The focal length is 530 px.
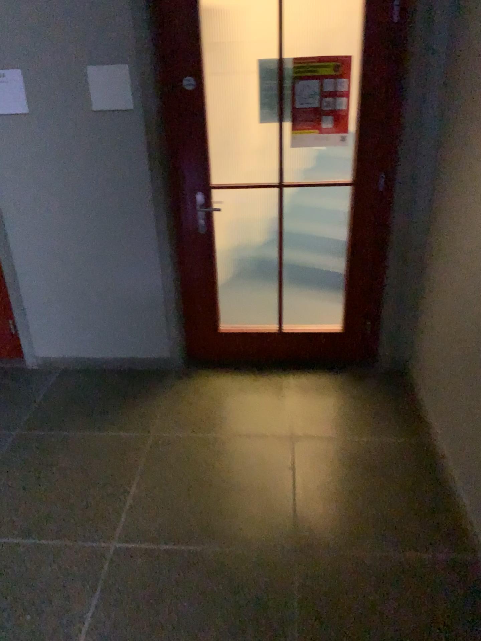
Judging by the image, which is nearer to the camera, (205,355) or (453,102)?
(453,102)

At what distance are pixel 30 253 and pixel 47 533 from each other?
5.17ft

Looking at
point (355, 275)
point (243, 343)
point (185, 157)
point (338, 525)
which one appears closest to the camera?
point (338, 525)

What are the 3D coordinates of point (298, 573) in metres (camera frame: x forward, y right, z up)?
(1.99, 0.22, -0.97)

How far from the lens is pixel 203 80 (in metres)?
2.98

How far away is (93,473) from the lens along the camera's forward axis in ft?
8.20

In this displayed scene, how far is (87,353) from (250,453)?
1.33 meters

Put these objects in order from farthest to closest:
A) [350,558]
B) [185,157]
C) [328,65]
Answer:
[185,157] > [328,65] > [350,558]

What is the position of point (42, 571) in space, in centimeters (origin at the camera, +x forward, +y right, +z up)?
(204, -75, -98)

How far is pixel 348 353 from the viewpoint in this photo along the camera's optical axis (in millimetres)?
3279

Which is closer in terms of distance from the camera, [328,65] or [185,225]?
[328,65]

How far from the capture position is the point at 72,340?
10.9ft

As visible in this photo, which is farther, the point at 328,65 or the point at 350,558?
the point at 328,65

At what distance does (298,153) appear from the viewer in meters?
2.78

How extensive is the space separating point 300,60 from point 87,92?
3.47 ft

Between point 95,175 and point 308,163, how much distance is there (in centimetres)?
113

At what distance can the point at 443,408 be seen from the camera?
7.97ft

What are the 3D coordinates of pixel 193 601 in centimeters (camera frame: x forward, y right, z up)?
(190, -17, -102)

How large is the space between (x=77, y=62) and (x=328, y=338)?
2.02m

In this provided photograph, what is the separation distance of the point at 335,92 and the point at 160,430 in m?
1.91

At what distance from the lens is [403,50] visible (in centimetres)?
252

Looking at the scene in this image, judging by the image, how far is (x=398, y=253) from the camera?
2916 millimetres

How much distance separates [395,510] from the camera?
7.35ft
